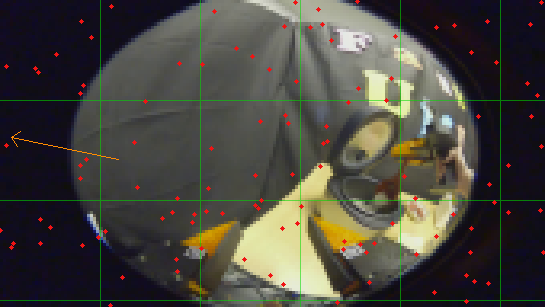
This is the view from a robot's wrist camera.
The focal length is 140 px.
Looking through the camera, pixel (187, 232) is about 0.603m away.
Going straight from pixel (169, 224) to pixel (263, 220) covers 0.616m.
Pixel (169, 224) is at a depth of 0.510m.
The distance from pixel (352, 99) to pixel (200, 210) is 1.208m.
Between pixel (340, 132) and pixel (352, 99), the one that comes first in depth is pixel (340, 132).
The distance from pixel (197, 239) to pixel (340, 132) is 0.365m.
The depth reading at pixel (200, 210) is 0.662m.
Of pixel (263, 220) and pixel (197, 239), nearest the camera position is pixel (197, 239).
